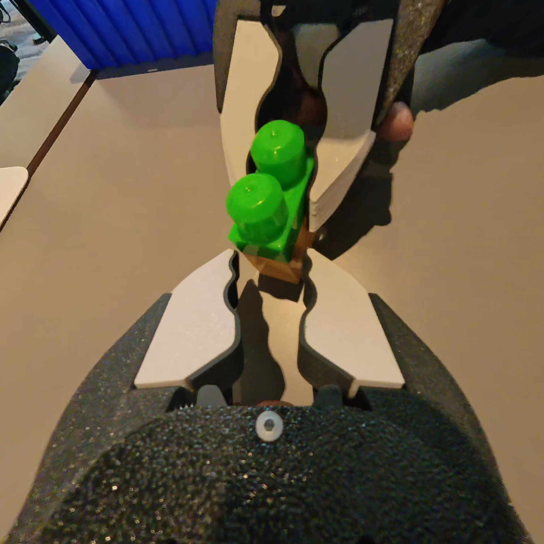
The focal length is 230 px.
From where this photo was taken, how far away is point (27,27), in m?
About 2.812 m from the camera.
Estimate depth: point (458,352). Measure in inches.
The depth is 5.1 in.
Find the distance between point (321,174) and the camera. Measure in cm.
It's 11.6 cm away.
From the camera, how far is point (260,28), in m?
I'd estimate 0.111 m.
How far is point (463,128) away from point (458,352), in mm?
Straight line: 172 mm.
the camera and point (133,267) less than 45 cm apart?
yes
